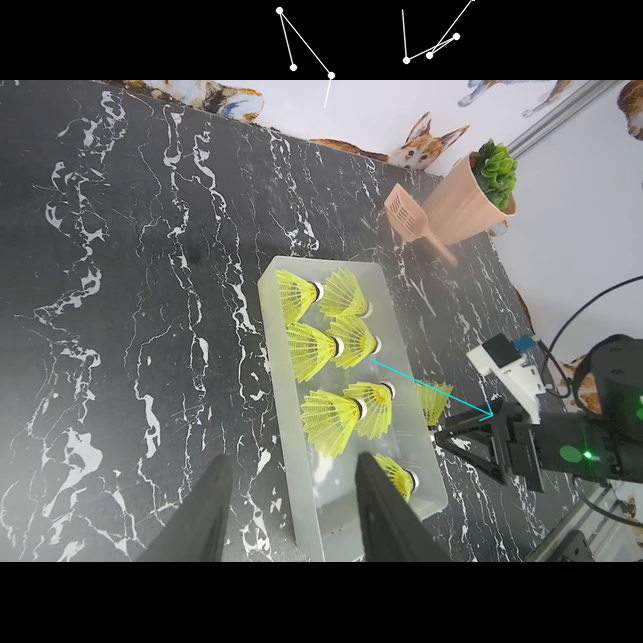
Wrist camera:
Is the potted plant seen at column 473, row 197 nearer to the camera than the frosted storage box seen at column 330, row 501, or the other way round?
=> The frosted storage box
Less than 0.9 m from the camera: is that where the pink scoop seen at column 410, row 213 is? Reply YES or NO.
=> YES
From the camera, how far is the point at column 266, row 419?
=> 0.299 m
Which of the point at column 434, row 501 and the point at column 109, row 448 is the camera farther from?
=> The point at column 434, row 501
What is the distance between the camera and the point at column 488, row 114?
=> 0.622 m
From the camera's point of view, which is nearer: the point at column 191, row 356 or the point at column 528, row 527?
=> The point at column 191, row 356
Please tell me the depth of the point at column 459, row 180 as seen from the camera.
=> 0.513 m
